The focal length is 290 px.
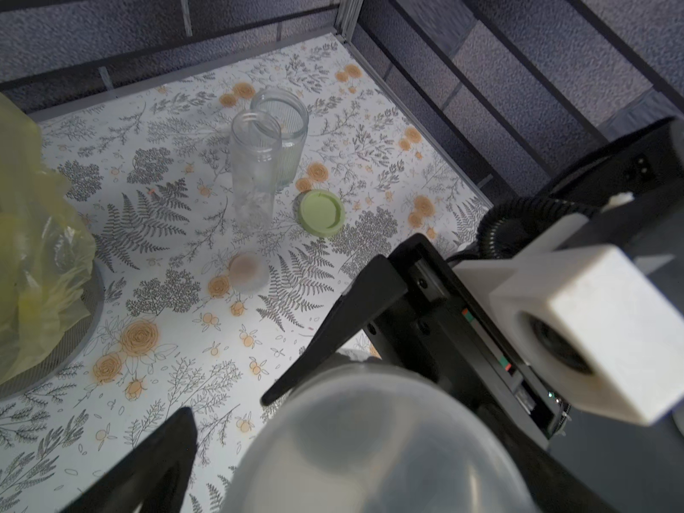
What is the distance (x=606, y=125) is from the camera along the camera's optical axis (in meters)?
0.507

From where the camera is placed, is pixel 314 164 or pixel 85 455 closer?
pixel 85 455

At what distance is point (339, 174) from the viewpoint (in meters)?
0.541

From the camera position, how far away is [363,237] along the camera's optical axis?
507mm

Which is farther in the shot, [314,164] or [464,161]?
[464,161]

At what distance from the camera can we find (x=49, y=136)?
1.281 ft

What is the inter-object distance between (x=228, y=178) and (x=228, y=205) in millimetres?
47

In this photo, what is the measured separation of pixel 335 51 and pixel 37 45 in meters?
0.523

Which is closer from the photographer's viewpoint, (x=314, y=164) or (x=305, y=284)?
(x=305, y=284)

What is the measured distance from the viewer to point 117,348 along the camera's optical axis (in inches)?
13.17

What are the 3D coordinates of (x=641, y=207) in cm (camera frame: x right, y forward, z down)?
(7.8, 7.8, -1.2)

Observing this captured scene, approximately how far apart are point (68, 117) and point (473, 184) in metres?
0.764

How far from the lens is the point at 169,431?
0.081m

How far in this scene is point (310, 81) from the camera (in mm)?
603

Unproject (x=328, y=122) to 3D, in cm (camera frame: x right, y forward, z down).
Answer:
(-2.9, 57.9, -25.5)

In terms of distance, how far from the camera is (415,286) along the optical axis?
0.144m

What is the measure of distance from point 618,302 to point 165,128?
561 millimetres

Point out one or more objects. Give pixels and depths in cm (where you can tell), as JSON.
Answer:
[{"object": "frosted lid", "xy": [248, 271], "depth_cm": 41.8}, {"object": "wider jar", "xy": [287, 127]}, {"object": "pale green lid", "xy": [319, 215], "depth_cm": 48.5}, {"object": "tall narrow jar", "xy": [253, 169]}]
